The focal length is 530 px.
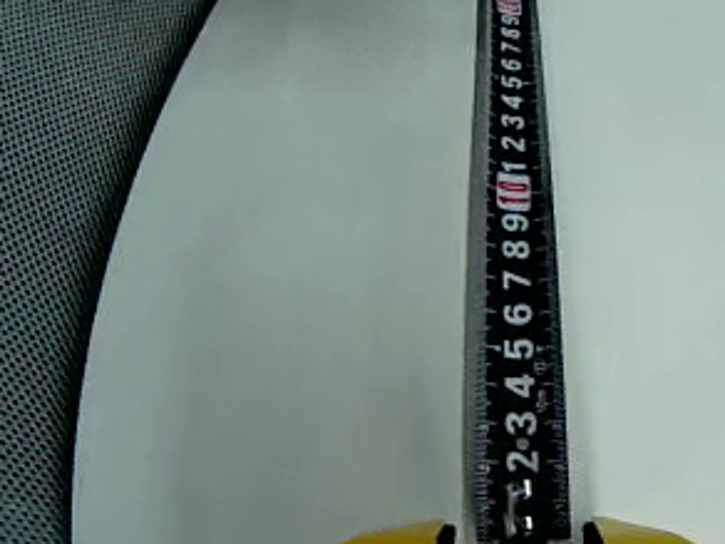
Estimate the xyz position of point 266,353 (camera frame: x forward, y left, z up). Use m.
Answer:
(0.169, 0.032, -0.026)

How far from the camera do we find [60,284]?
0.22m

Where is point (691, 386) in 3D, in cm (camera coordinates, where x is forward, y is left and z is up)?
(12.4, -9.1, -3.3)

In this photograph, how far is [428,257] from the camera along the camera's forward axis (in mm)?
166

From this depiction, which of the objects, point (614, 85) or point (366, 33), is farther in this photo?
point (366, 33)

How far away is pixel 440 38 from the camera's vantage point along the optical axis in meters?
0.21

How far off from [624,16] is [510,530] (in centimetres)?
20.7

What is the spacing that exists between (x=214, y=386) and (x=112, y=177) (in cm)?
14.2

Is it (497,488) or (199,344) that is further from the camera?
(199,344)

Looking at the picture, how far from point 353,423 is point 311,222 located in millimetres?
72

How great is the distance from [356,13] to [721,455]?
237 mm

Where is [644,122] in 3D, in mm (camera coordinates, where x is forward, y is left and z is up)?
(164, -99, 55)

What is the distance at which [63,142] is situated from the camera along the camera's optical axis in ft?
0.74

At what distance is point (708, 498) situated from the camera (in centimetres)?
11.0

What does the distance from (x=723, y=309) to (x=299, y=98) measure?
7.15 inches

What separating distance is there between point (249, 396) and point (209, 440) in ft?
0.07

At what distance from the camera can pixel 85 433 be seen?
18.0 centimetres

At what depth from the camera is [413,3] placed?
22.6cm

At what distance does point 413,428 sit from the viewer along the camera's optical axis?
0.14 metres

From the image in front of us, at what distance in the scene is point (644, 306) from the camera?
13.8 centimetres

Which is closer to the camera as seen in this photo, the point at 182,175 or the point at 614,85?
the point at 614,85

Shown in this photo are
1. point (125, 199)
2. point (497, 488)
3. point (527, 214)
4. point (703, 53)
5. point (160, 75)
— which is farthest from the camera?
point (160, 75)

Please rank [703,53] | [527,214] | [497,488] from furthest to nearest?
[703,53]
[527,214]
[497,488]
